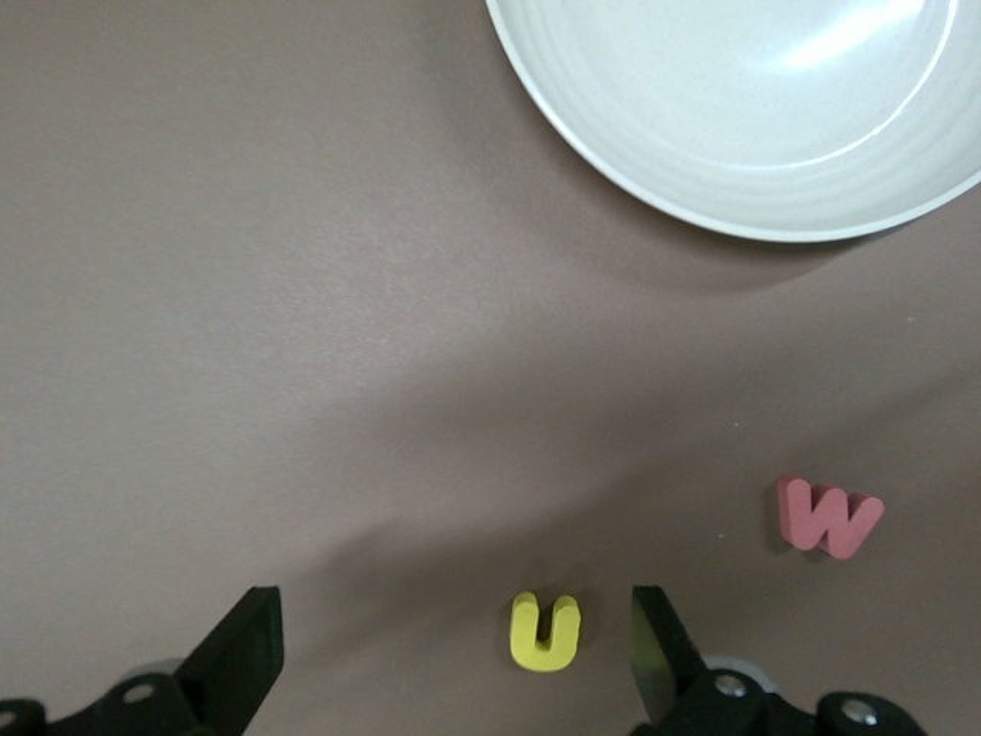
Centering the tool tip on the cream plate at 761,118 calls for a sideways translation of 10 cm to the right.
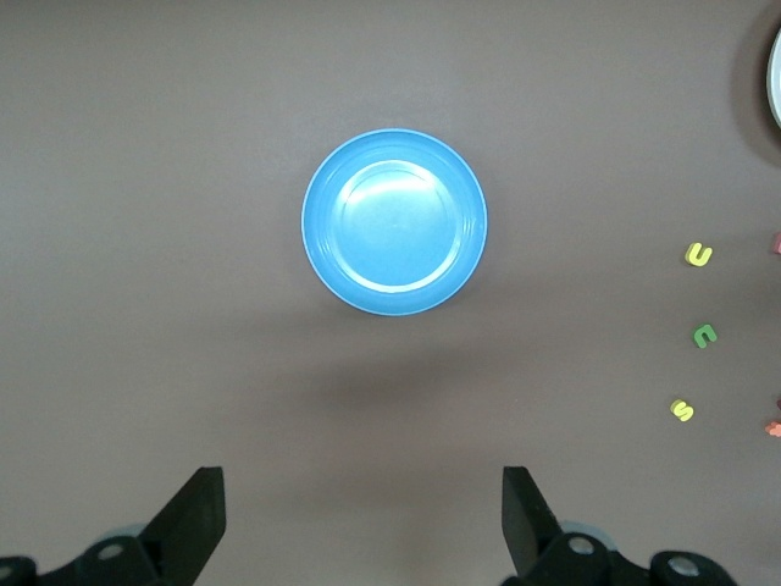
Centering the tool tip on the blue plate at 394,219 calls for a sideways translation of 1 cm to the right.
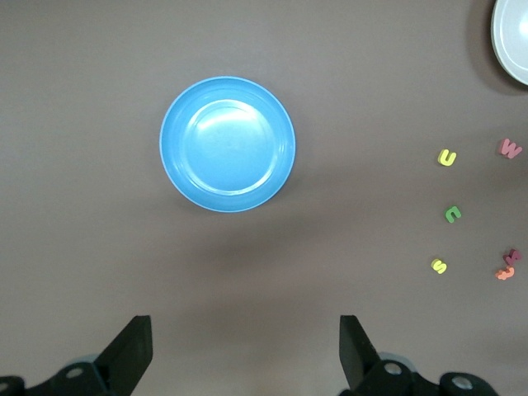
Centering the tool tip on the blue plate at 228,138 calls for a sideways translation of 5 cm to the left.
